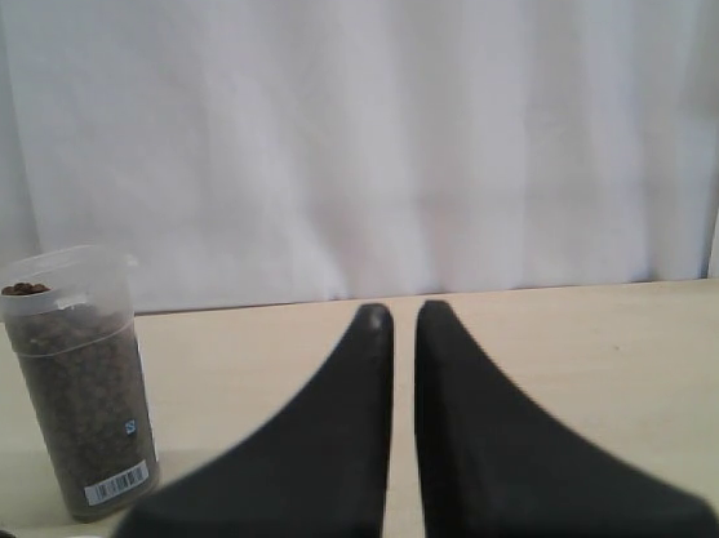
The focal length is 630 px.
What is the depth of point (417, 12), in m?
0.629
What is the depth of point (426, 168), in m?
0.681
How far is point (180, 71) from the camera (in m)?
0.642
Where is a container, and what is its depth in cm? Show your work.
Pixel: (71, 337)
Endpoints: (53, 252), (120, 508)
Apparent span = sqrt((120 - 53)**2 + (508 - 252)**2) = 265 px
Actual span ~ 17.8 cm
Depth = focal length * actual span / apparent span = 630 * 17.8 / 265 = 42.3 cm
